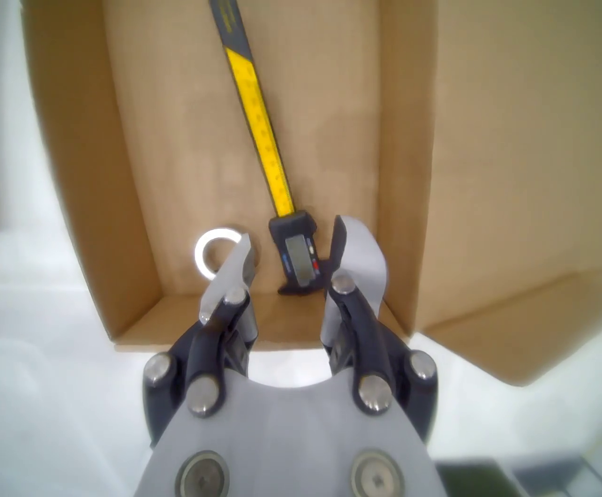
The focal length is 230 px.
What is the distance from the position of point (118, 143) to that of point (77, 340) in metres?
0.221

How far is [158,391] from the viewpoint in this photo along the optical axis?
6.3 centimetres

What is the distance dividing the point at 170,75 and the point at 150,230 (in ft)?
0.402

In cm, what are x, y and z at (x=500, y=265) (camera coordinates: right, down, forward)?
(13.2, 1.1, 14.7)

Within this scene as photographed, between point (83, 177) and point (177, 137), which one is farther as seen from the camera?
point (177, 137)

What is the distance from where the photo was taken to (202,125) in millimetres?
165

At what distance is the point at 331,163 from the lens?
0.571ft

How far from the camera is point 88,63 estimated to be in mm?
123

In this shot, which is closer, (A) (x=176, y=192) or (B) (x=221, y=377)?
(B) (x=221, y=377)

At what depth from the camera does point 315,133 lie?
0.547ft

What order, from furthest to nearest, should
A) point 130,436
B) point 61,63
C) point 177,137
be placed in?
point 130,436, point 177,137, point 61,63

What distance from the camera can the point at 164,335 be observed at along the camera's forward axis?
162 millimetres

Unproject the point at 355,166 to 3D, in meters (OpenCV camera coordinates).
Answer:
(0.042, -0.064, 0.175)

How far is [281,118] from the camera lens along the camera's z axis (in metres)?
0.163

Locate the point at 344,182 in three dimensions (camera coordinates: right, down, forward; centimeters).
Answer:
(3.4, -5.2, 17.9)

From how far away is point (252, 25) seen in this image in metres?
0.143

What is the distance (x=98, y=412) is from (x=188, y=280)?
248 millimetres

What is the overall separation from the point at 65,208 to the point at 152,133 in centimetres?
8.1

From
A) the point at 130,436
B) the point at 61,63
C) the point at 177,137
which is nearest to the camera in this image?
the point at 61,63

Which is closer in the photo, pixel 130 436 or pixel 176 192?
pixel 176 192

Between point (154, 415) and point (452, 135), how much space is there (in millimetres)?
164

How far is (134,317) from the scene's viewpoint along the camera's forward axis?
0.577 feet

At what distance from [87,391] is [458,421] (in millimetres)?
457
